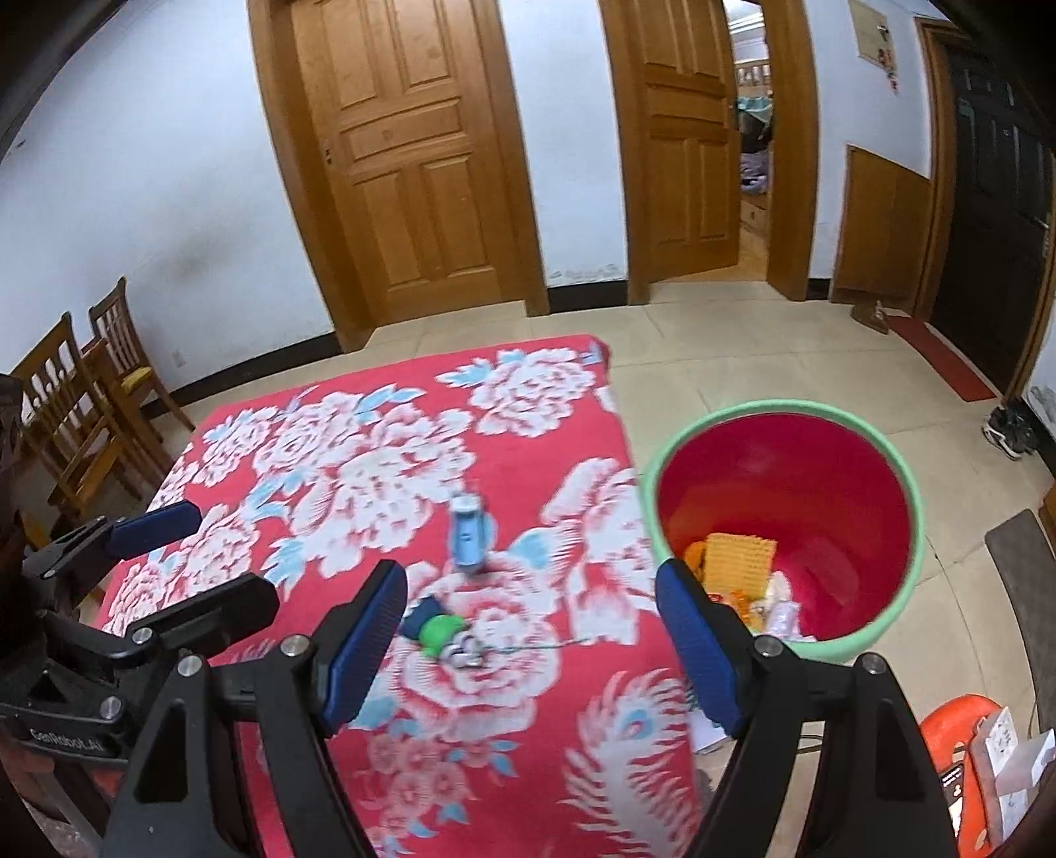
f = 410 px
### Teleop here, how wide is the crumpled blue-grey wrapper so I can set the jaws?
1 in

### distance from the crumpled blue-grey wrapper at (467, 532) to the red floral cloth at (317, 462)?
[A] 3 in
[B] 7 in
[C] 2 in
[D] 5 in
[B] 7 in

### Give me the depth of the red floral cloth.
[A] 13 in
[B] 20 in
[A] 13 in

